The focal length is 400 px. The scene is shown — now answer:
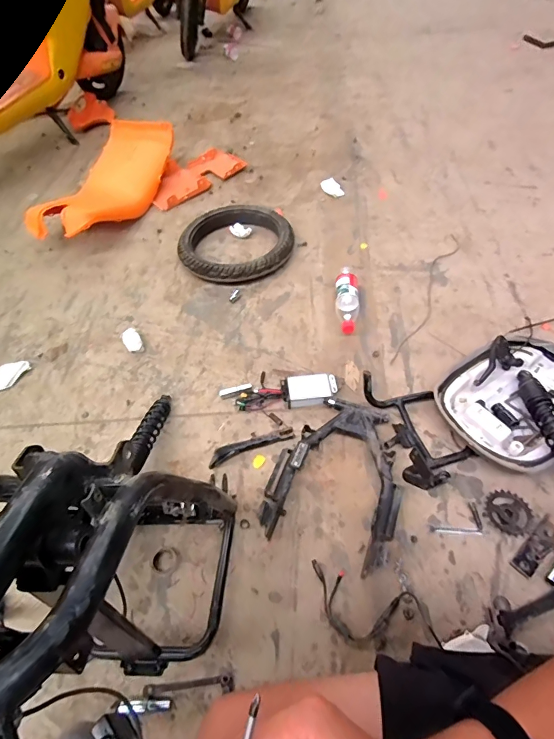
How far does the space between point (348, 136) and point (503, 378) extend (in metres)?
1.299

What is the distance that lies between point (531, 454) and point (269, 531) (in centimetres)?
53.2

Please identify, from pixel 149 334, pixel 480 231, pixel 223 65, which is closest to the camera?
pixel 149 334

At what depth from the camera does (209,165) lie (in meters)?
1.565

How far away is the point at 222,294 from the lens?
1.160 meters

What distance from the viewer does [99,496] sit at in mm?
350

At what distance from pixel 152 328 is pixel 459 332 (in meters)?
0.811

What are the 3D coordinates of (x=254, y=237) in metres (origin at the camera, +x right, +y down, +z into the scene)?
(-0.075, -0.432, 1.318)

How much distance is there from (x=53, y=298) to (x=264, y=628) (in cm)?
104.6

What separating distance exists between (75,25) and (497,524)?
2359 mm

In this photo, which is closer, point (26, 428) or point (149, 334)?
point (26, 428)

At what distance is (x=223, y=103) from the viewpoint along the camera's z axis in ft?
6.408

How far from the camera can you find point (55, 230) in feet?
4.429

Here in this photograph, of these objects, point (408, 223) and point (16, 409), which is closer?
point (16, 409)

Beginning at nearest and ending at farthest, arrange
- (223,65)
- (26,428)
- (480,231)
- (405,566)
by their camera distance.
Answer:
(405,566), (26,428), (480,231), (223,65)

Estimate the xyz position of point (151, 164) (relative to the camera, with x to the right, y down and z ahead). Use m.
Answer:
(-0.460, -0.751, 1.466)

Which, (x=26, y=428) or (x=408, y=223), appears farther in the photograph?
(x=408, y=223)

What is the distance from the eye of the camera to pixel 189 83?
2.122 metres

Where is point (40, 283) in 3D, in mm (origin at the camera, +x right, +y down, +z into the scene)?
(-726, -263, 1232)

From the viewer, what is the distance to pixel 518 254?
118.7 centimetres

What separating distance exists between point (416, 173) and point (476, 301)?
664 mm

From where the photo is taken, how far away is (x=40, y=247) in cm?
134.3

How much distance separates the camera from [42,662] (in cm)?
26.9
